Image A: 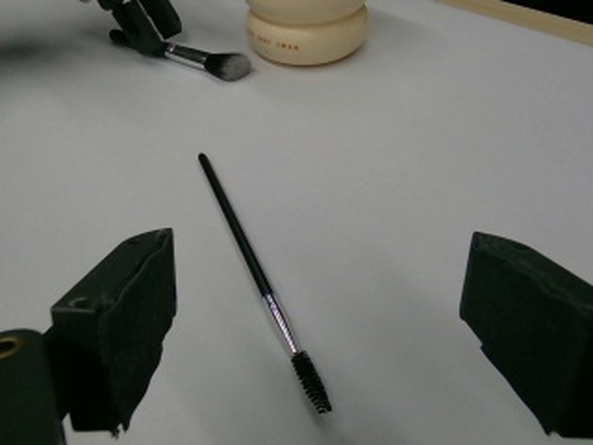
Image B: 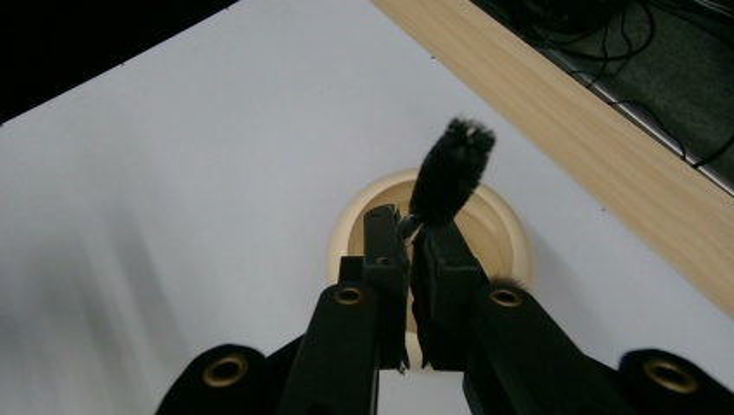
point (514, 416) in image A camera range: 0.153m.
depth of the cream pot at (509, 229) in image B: 0.182m.
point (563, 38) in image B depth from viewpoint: 1.278m.
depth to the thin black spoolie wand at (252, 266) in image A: 0.196m.
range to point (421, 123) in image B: 0.328m.
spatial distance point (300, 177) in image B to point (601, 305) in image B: 0.243m.
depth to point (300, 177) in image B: 0.317m.
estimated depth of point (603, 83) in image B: 1.191m.
